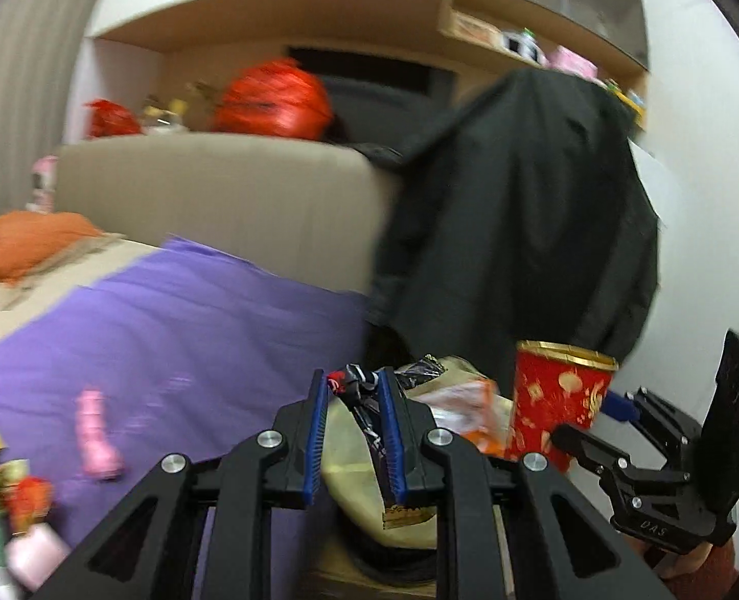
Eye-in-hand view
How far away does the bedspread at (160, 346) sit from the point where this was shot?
0.403 metres

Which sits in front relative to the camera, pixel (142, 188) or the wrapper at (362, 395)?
The wrapper at (362, 395)

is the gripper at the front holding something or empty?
it's holding a crumpled, mostly black wrapper between its jaws.

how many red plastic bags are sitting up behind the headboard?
there are two, a big one and a smaller one.

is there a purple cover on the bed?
yes, a purple cover is spread over part of the bed.

